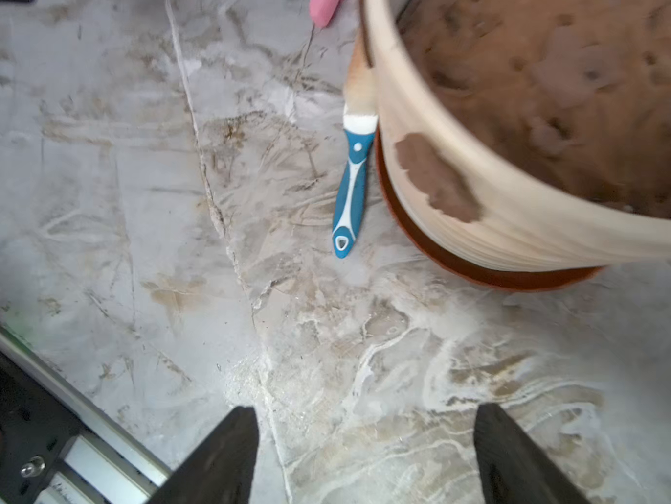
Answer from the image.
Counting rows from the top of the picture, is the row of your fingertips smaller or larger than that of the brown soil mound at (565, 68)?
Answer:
larger
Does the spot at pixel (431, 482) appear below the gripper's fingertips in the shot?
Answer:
yes
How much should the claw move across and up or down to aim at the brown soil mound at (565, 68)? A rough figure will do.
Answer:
right 10 cm, up 8 cm
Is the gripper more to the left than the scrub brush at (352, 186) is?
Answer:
no
